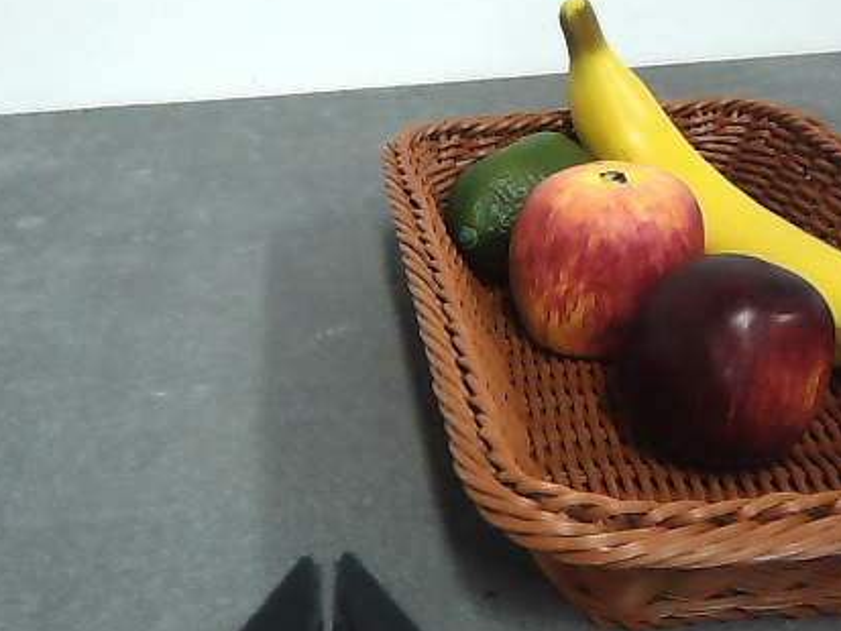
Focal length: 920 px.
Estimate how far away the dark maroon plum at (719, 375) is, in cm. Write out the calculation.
Actual span ≈ 6.6 cm
Opposite edges: (690, 464), (758, 259)
Apparent span = √((758 − 690)² + (464 − 259)²) = 216 px
Distance = focal length × actual span ÷ apparent span = 920 × 6.6 ÷ 216 = 28.1 cm
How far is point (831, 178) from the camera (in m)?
0.383
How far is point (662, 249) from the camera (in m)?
0.317
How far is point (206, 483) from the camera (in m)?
0.322
